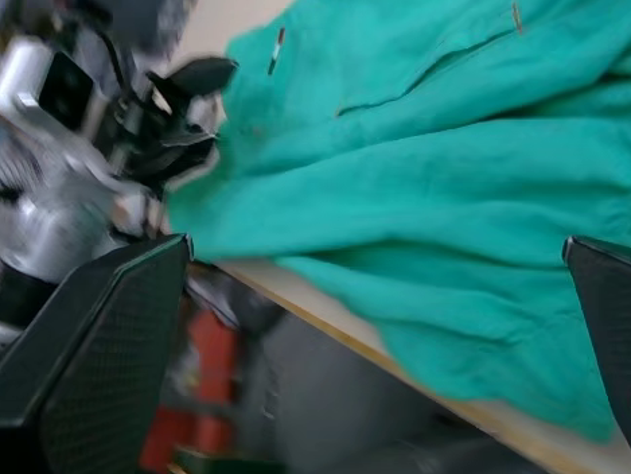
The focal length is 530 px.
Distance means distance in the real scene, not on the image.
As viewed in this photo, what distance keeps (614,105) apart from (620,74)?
12mm

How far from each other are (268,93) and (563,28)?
243 mm

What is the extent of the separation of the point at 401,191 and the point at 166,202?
25.2 cm

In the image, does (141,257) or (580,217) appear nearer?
(141,257)

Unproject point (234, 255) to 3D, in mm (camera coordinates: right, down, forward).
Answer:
(-48, 11, 325)

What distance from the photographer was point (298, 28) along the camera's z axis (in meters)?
0.37

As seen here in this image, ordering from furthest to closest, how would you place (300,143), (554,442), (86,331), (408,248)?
1. (300,143)
2. (408,248)
3. (554,442)
4. (86,331)

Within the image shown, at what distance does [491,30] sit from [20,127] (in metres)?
0.28

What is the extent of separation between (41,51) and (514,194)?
282 millimetres

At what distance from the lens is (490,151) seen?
0.19 m

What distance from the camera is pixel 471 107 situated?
0.695ft

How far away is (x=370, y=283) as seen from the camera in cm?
22.9

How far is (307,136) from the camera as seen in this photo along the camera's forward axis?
31.7 centimetres

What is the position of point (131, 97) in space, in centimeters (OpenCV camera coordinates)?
(-12.3, -9.3, 35.2)

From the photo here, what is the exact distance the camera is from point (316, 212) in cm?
27.8

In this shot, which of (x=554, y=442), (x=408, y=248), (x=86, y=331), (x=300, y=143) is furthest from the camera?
(x=300, y=143)

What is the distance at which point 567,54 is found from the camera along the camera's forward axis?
17.8cm

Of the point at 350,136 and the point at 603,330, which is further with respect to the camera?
the point at 350,136

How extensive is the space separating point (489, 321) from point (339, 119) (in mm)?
159

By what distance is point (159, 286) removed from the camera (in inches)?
3.48

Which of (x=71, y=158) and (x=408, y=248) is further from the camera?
(x=71, y=158)

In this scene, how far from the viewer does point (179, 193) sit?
420mm

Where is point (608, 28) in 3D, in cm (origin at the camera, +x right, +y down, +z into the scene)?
(10.0, -7.1, 16.8)
